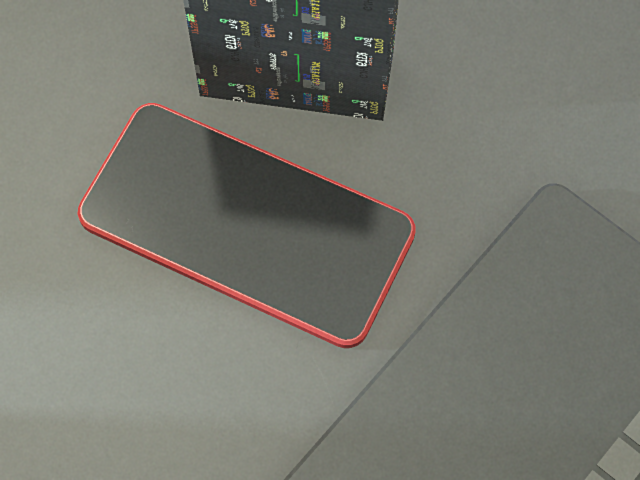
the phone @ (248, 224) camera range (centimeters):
65
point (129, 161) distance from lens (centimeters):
66
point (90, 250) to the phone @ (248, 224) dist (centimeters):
7
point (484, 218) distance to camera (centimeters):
66
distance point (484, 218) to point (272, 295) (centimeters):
11
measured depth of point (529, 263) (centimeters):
64
